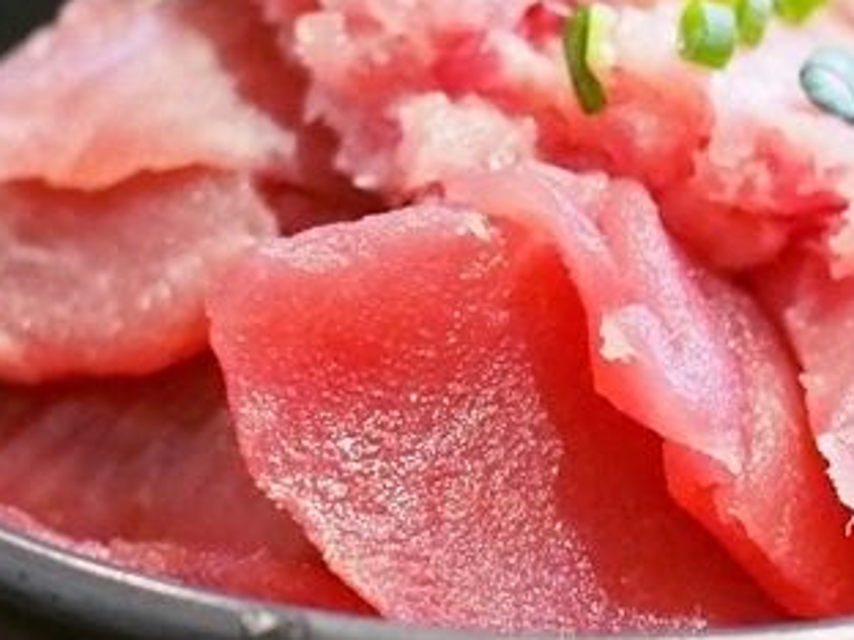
**Question:** Need depth of the raw tuna slice at pixel (458,430) from the camera.
**Answer:** Approximately 27.1 centimeters.

**Question:** What is the distance between the camera and the point at (135,132)?
**Answer:** The camera is 30.6 centimeters from the point at (135,132).

**Question:** In this picture, how far from the camera is the point at (130,433)?
**Answer:** It's 29.8 centimeters away.

**Question:** Find the distance between the point at (157,61) and the camera.
**Answer:** Estimated at 31.2 centimeters.

**Question:** depth from camera for the point at (617,414)
**Answer:** 27.3 centimeters, roughly.

